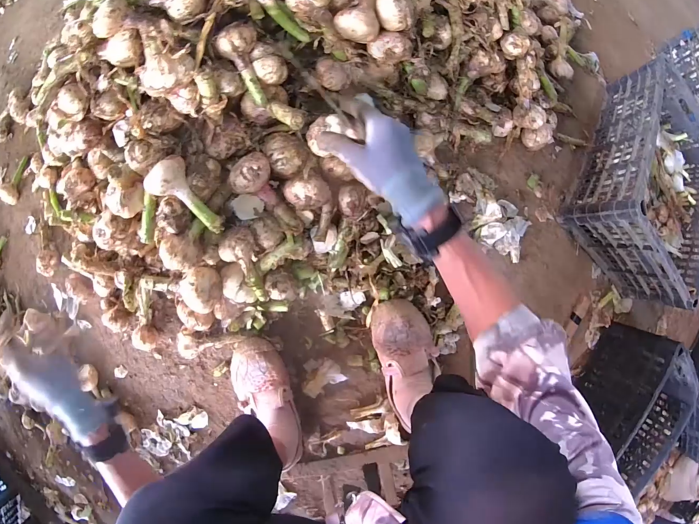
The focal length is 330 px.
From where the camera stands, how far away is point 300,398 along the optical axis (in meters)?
0.516

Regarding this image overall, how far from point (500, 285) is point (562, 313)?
1.286 feet

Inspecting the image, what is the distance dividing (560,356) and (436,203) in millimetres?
205

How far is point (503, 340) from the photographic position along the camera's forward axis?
0.959 feet

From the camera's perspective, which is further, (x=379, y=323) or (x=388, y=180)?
(x=379, y=323)

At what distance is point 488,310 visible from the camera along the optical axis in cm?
30.3

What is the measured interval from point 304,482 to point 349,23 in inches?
29.87

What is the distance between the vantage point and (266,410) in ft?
1.477

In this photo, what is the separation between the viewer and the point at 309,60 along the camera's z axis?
0.381 m

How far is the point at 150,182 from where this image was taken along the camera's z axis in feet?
0.988

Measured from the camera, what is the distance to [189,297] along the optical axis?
1.296 feet

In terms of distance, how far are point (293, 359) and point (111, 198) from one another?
0.369m

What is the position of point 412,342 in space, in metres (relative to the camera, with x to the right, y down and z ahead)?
(0.099, 0.124, 0.490)

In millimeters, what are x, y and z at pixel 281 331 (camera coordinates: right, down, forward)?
(-109, 113, 509)

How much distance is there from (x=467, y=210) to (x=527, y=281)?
7.08 inches

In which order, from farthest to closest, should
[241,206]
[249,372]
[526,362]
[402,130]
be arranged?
[249,372], [241,206], [402,130], [526,362]

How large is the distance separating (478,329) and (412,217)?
0.136 metres

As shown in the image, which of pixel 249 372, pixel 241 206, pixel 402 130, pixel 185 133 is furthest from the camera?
pixel 249 372

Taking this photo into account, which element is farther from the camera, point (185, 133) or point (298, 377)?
point (298, 377)

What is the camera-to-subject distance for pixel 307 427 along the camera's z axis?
1.701 ft

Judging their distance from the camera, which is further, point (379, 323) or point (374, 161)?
point (379, 323)

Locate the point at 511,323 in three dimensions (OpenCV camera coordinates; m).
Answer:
(0.163, 0.060, 0.294)

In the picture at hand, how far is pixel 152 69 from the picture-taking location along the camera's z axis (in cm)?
23.0
